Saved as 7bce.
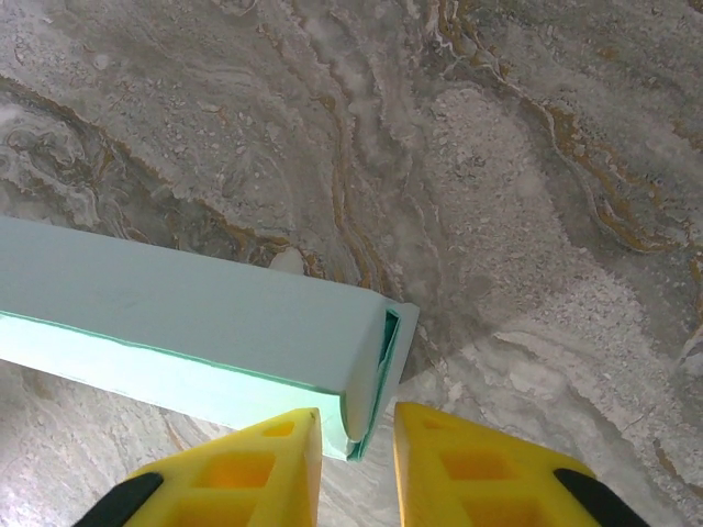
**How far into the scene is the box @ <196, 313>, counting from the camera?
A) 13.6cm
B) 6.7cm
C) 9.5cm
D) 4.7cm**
C

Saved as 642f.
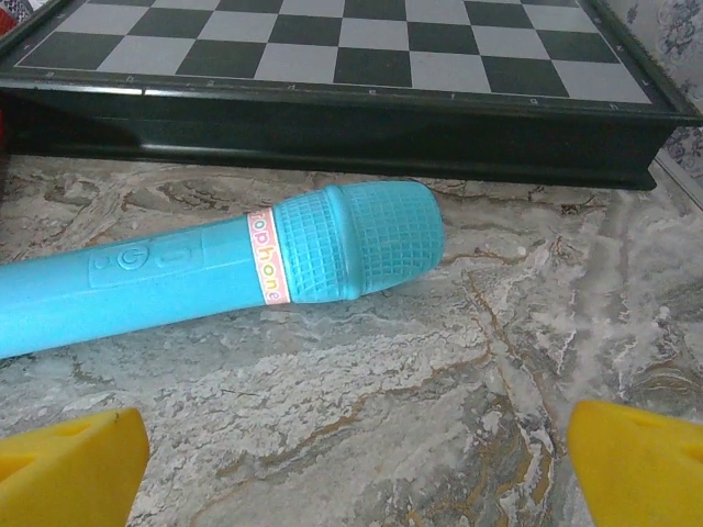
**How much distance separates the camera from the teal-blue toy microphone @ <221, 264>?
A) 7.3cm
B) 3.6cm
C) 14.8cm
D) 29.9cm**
C

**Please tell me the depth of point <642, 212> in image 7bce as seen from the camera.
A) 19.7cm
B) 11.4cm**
A

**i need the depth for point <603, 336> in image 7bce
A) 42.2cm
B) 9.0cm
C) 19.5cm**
C

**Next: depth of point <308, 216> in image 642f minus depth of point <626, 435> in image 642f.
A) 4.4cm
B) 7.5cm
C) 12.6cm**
B

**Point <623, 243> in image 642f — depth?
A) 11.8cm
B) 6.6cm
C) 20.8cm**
C

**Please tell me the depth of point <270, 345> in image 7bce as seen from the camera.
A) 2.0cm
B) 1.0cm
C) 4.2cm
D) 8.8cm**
D

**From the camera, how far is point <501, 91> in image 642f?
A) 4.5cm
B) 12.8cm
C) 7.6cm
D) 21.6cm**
D

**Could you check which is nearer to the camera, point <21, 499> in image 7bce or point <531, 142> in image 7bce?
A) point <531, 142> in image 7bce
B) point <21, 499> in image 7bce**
A

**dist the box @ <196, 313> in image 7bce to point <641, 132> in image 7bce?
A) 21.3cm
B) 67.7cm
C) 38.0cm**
A

